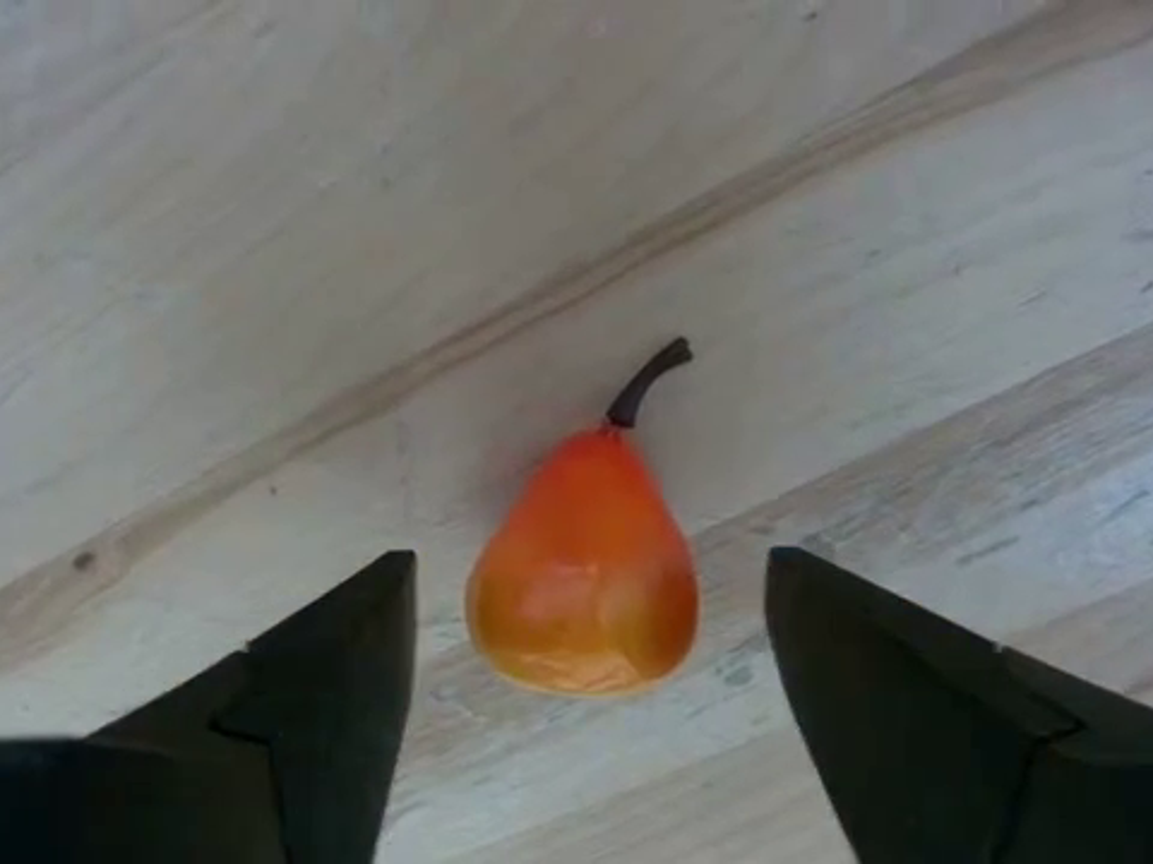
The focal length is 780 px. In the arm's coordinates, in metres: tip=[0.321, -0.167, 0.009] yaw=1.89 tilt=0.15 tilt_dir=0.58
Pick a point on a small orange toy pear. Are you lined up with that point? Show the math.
Small orange toy pear: at (582, 570)
Going straight down, the gripper lands at: (587, 575)
Offset right in the picture ≈ -0.003 m
Offset up in the picture ≈ 0.007 m
Picture right, in the arm's axes = (cos(yaw), sin(yaw)) = (cos(1.89), sin(1.89)) = (-0.314, 0.949)
Picture up, in the arm's axes = (-sin(yaw), cos(yaw)) = (-0.949, -0.314)
Move = offset right × picture right + offset up × picture up = -0.003 × (-0.314, 0.949) + 0.007 × (-0.949, -0.314) = (-0.006, -0.005) m
Target = tip + move = (0.321, -0.167) + (-0.006, -0.005) = (0.315, -0.172) m
Distance to move = √((-0.006)² + (-0.005)²) = 0.008 m
Lined up (within 0.02 m)? 0.008 < 0.02, so yes
